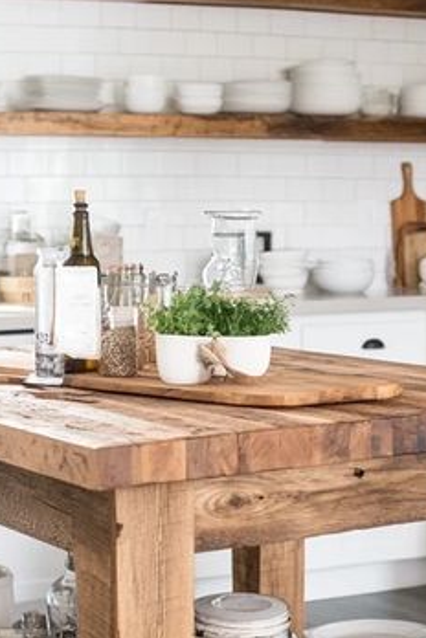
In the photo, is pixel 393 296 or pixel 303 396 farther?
pixel 393 296

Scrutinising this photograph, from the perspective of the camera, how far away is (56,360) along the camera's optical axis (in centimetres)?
365

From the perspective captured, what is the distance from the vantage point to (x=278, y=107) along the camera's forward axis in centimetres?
660

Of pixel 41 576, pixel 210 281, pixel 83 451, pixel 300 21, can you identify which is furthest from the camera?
pixel 300 21

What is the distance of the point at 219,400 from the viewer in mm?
3334

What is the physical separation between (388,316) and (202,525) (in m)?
3.48

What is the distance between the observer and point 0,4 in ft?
20.7

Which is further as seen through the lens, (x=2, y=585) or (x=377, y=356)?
(x=377, y=356)

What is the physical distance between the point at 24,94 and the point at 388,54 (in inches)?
65.4

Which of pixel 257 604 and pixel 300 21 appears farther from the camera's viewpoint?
pixel 300 21

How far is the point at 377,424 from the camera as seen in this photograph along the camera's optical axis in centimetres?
306

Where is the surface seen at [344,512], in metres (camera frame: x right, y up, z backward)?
(0.23, -0.35, -3.16)

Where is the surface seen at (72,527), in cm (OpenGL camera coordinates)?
(-24, -36, -304)

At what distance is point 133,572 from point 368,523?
0.52m

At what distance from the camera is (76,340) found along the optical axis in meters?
3.67

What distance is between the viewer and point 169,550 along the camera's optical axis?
9.54ft

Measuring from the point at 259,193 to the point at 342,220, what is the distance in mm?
398

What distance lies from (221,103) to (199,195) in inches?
15.0

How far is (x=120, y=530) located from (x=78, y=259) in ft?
3.21

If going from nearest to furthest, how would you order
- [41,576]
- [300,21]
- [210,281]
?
[210,281], [41,576], [300,21]

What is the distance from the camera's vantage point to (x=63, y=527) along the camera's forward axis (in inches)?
121

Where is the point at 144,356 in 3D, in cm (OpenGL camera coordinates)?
(-15, -8, -386)

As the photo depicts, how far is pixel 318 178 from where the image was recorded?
22.9ft
